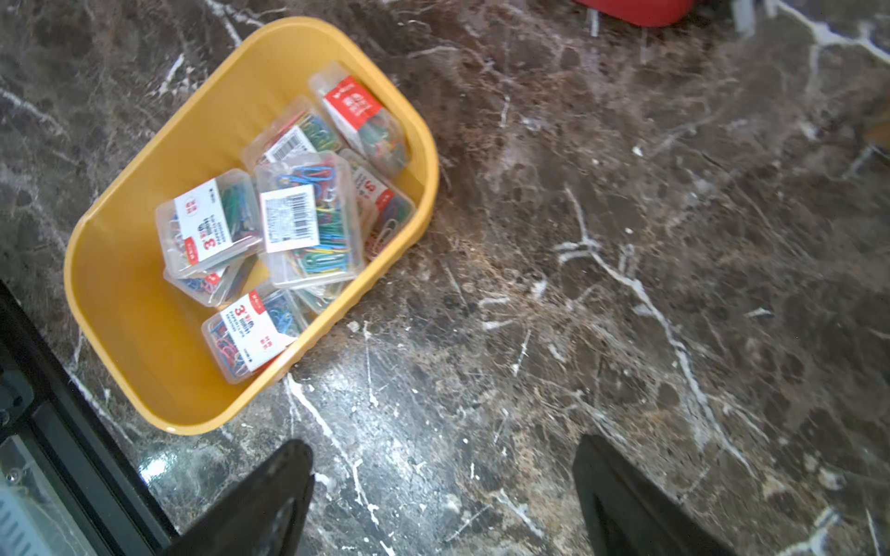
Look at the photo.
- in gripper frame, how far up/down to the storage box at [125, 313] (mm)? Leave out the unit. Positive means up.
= -32
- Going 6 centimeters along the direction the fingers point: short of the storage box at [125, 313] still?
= yes
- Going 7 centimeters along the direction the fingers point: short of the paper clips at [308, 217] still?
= yes
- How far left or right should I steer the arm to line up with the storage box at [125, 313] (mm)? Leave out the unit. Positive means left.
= 226
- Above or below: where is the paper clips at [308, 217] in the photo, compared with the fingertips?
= above
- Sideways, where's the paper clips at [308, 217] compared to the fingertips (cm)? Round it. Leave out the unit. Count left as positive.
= 8
